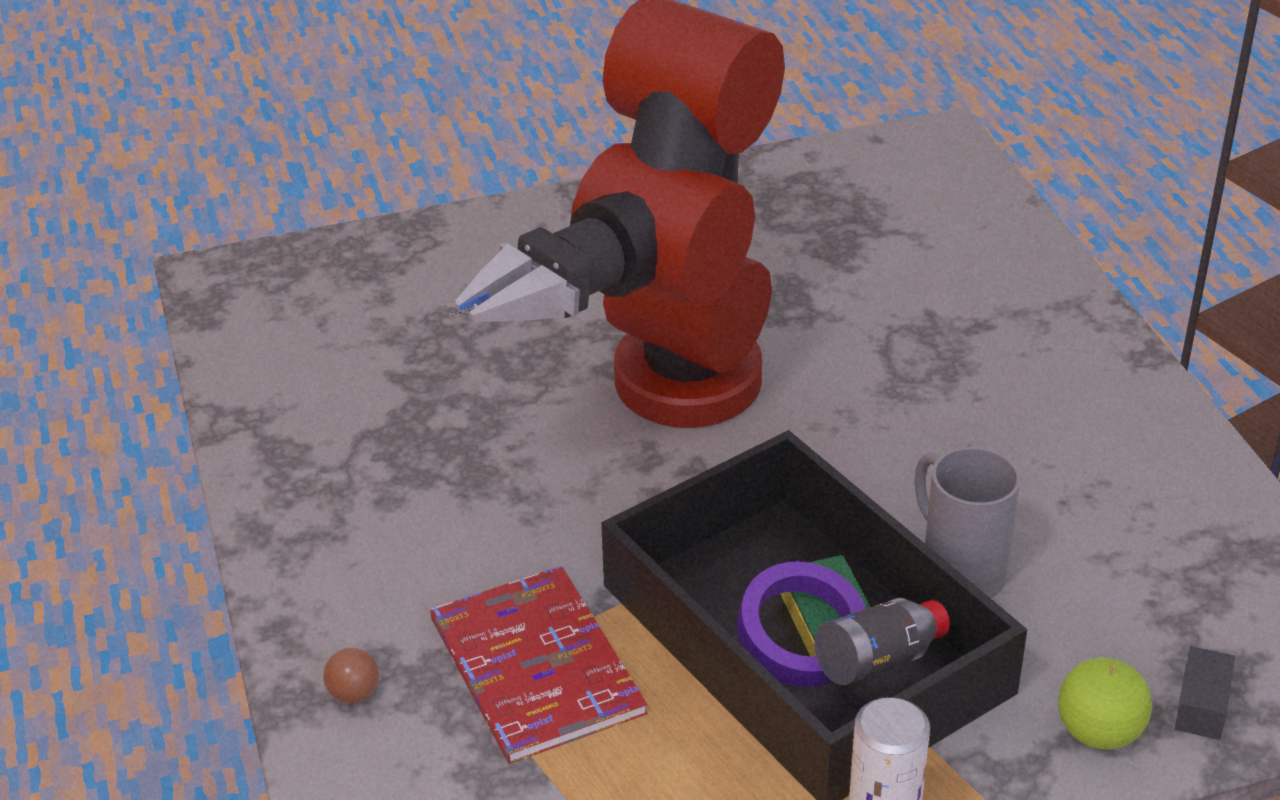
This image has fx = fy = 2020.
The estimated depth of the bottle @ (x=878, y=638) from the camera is 155 centimeters.
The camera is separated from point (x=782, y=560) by 175 centimeters.
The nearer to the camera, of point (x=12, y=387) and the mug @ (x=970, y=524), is the mug @ (x=970, y=524).
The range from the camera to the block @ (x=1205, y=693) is 159 centimeters.
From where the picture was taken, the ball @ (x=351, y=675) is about 161 centimeters away.
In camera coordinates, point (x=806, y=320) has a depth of 202 centimeters.
